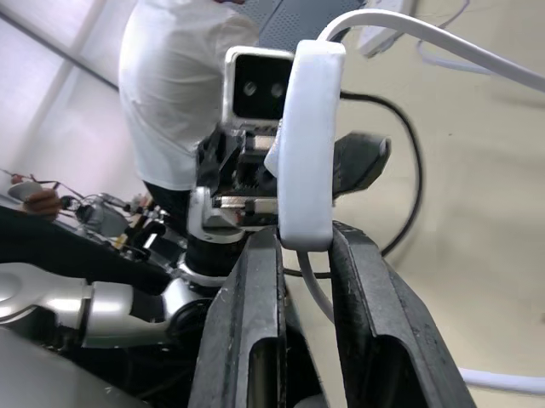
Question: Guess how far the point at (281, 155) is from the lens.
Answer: That's 8.7 cm.

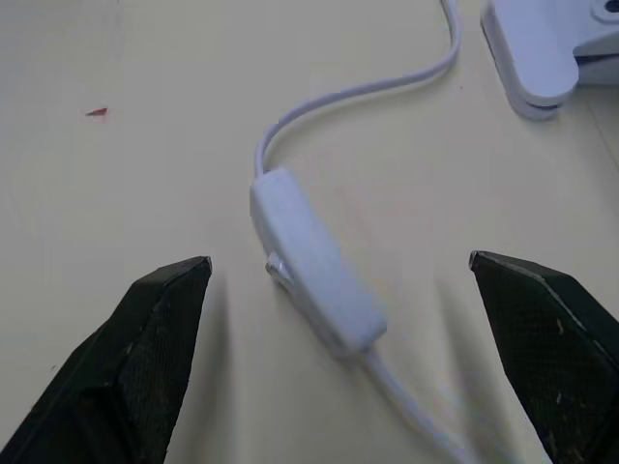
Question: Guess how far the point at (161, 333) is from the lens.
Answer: That's 7.1 cm.

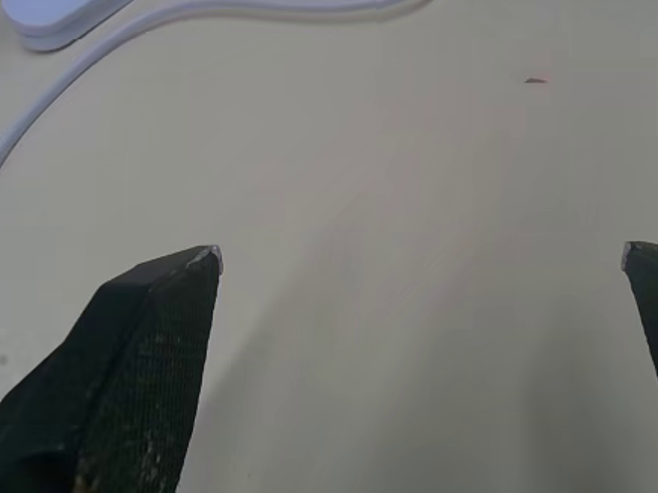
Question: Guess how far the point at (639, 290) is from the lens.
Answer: That's 9.4 cm.

